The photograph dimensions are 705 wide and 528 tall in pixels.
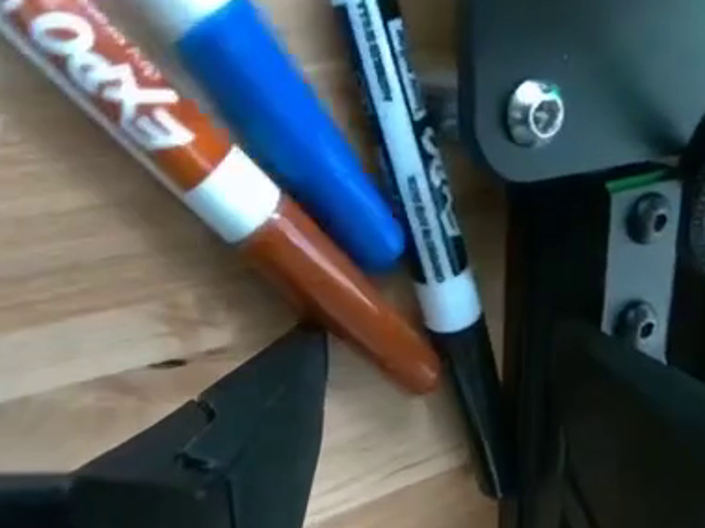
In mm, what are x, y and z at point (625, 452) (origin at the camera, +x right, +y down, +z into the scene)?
(36, 25, 78)

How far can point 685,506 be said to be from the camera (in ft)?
0.22

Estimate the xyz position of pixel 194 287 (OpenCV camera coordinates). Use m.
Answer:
(-0.026, 0.004, 0.101)

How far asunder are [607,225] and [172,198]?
7.2 centimetres

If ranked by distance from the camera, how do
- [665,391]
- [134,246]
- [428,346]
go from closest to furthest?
[665,391], [134,246], [428,346]

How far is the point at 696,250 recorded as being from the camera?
11.0cm

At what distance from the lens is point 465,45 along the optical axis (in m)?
0.08

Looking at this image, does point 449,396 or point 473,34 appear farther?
point 449,396

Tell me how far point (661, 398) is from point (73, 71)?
0.08 m

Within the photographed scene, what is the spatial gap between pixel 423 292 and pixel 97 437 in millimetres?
60

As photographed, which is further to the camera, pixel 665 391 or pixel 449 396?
pixel 449 396

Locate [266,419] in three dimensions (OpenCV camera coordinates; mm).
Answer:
(-10, 18, 72)

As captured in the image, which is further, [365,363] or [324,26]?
[365,363]

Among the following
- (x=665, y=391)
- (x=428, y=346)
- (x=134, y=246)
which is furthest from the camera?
(x=428, y=346)

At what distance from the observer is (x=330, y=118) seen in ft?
0.31

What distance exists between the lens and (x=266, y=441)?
0.236 feet

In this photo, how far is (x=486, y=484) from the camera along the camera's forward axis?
5.31 inches

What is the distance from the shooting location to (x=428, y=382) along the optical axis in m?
0.12

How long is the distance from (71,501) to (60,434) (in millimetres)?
70

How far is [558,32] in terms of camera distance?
84 millimetres

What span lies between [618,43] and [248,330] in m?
0.08

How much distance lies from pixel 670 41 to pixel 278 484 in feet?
0.29

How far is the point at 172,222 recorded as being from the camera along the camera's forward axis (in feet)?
0.32
